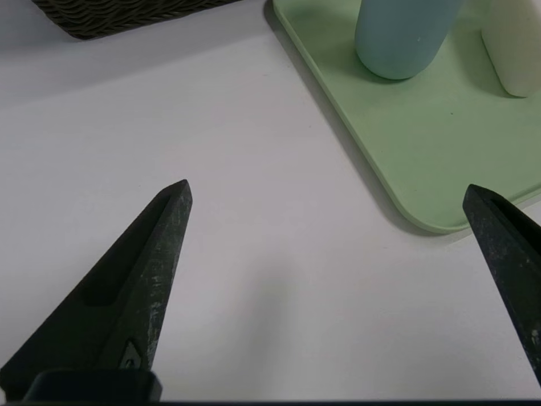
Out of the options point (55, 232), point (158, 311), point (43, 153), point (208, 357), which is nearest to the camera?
point (158, 311)

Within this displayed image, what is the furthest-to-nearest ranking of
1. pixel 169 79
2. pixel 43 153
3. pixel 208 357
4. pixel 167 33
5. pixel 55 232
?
1. pixel 167 33
2. pixel 169 79
3. pixel 43 153
4. pixel 55 232
5. pixel 208 357

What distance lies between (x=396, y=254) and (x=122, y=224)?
0.579ft

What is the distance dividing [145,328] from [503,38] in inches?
12.98

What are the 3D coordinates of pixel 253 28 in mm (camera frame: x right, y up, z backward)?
(-14, 151, -320)

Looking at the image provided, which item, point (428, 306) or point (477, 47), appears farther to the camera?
point (477, 47)

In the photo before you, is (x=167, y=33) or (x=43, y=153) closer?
(x=43, y=153)

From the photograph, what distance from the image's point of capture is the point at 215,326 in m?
0.213

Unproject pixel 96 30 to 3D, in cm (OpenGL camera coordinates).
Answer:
(-13.9, 13.9, -30.5)

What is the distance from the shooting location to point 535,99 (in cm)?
28.4

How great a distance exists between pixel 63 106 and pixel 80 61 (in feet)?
0.150

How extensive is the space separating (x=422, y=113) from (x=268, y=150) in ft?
0.407

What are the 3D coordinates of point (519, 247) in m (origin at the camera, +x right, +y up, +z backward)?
(0.062, -0.011, -0.086)

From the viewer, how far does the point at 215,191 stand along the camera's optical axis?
25.1cm

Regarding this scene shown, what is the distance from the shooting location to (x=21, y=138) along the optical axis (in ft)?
0.888

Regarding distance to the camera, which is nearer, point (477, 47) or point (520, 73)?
point (520, 73)

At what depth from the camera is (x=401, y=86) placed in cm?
28.9

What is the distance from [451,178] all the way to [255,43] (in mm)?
193

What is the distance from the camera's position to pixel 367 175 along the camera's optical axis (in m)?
0.256

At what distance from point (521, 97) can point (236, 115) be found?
232 mm

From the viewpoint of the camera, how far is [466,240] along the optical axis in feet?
0.768

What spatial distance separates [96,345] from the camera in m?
0.067

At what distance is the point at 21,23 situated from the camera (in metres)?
0.321
